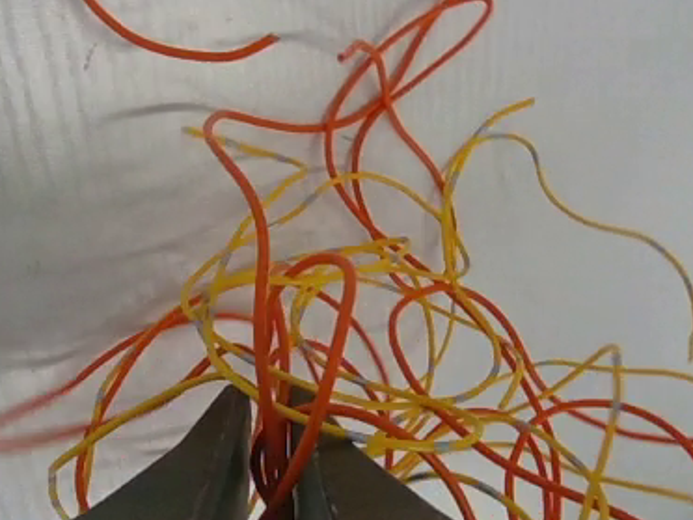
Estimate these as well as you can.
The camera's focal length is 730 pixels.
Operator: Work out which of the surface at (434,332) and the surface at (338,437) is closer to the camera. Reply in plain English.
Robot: The surface at (338,437), it seems.
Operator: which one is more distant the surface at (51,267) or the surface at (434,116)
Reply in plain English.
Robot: Looks like the surface at (434,116).
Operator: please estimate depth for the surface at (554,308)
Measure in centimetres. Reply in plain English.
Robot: I'd estimate 26.5 centimetres.
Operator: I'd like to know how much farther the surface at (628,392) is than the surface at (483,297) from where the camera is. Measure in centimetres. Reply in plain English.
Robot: 6.6 centimetres farther.
